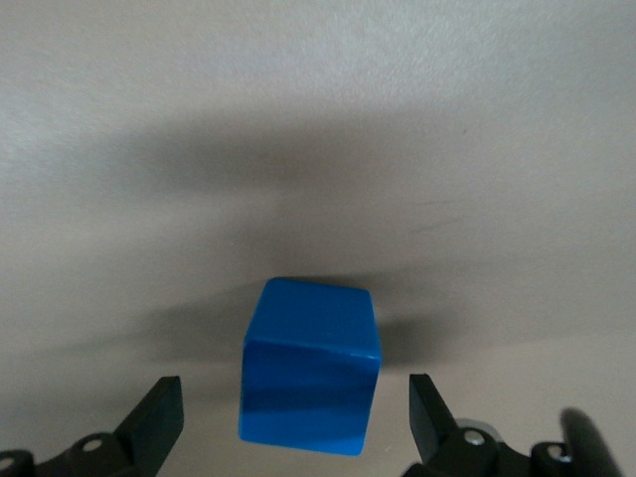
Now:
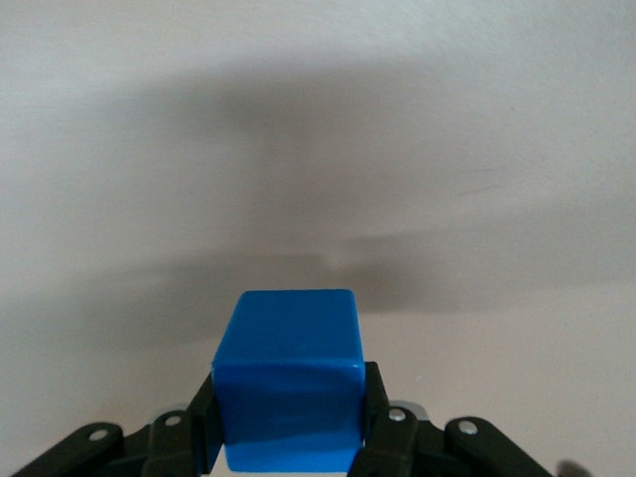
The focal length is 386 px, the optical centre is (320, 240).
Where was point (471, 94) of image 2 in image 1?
[414, 116]
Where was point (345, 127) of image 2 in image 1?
[274, 157]
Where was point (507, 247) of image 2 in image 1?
[472, 289]
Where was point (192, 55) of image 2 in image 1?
[95, 80]
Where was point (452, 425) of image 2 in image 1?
on the gripper
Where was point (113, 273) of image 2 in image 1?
[19, 334]
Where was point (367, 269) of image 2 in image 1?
hidden
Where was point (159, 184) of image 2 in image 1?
[67, 228]
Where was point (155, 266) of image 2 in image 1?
[68, 324]
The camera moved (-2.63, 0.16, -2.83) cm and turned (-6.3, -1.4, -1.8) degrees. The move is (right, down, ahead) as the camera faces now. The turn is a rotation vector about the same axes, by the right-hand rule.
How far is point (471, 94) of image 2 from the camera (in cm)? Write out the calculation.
In image 1: (414, 116)
Lens distortion: small
Corrected for the turn = (414, 116) rotated by (6.3, 1.4, 1.8) degrees = (433, 70)
Shift in x = 433 - 471 = -38 px
Pixels from centre = 433 - 320 = 113 px
Depth = (focal length · move right - pixels from centre · move ahead) / shift = (386 · (-2.63) - 113 · (-2.83)) / (-38) = (-1015.18 - (-319.79)) / (-38) = -695.39 / (-38) = 18.3 cm
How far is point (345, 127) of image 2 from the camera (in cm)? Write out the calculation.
In image 1: (274, 157)
Lens distortion: small
Corrected for the turn = (274, 157) rotated by (6.3, 1.4, 1.8) degrees = (286, 110)
Shift in x = 286 - 345 = -59 px
Pixels from centre = 286 - 320 = -34 px
Depth = (focal length · move right - pixels from centre · move ahead) / shift = (386 · (-2.63) - (-34) · (-2.83)) / (-59) = (-1015.18 - 96.22) / (-59) = -1111.4 / (-59) = 18.8 cm
